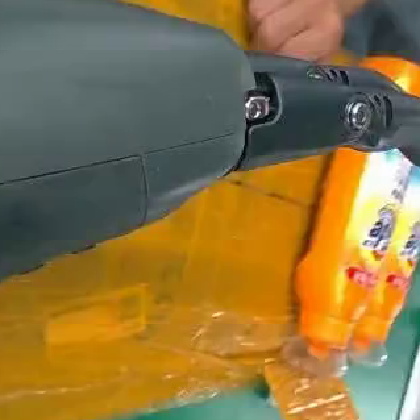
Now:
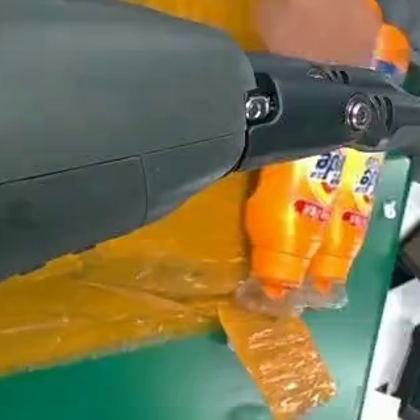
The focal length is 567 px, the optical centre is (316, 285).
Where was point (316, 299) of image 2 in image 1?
[357, 357]
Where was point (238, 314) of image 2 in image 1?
[283, 370]
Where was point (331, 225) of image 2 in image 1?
[376, 289]
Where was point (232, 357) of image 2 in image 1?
[273, 411]
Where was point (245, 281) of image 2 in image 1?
[292, 338]
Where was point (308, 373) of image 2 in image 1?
out of view
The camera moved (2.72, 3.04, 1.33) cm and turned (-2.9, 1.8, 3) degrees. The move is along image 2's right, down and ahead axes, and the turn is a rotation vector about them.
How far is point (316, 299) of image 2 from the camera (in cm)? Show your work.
In image 1: (357, 357)
Lens distortion: small
Without the rotation = (357, 357) rotated by (2.9, -1.8, -3) degrees = (342, 326)
Parallax in y = 326 - 299 = 27 px
Pixels from centre = 326 - 285 = 41 px
Depth = (focal length * move down - pixels from centre * move ahead) / parallax = (567 * 3.04 - 41 * 1.33) / 27 = (1723.68 - 54.53) / 27 = 1669.15 / 27 = 61.8 cm
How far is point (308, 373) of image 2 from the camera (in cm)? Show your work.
In image 1: out of view, so can't triangulate
Estimated depth ≈ 57.5 cm
